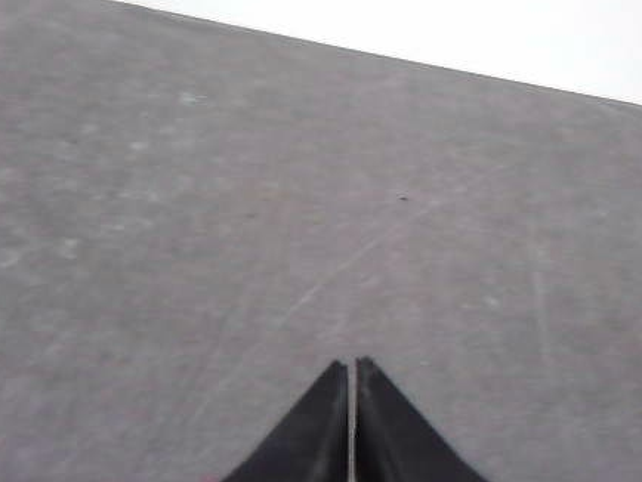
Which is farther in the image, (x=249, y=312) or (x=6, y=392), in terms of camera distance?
(x=249, y=312)

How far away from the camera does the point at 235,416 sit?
292 millimetres

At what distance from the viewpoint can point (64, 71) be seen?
533mm

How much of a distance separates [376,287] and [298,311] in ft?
0.17

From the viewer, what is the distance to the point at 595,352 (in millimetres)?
370

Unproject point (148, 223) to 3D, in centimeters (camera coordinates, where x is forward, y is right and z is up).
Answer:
(39.2, -9.9, 1.0)

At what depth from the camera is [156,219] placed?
39.6 cm

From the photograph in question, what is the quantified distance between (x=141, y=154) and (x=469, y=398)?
267mm

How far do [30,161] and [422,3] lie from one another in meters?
0.43

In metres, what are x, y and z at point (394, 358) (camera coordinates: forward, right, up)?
(0.337, 0.037, -0.059)

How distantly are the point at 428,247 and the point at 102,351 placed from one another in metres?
0.21

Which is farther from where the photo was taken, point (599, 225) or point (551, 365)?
point (599, 225)

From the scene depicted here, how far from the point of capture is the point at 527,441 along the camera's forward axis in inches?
12.14

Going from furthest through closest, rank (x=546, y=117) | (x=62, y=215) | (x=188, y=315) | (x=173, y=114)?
(x=546, y=117), (x=173, y=114), (x=62, y=215), (x=188, y=315)

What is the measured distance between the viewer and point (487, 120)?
616 millimetres

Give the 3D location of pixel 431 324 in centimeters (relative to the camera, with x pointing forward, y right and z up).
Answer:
(36.4, 6.0, -4.6)

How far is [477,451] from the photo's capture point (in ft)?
0.98

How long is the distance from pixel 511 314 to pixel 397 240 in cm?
8.5

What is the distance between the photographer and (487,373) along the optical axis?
0.34 metres

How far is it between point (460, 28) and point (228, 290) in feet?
1.51

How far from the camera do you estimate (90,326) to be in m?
0.32

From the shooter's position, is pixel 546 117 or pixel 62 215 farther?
pixel 546 117

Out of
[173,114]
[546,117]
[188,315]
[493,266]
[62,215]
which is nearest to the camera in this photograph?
[188,315]
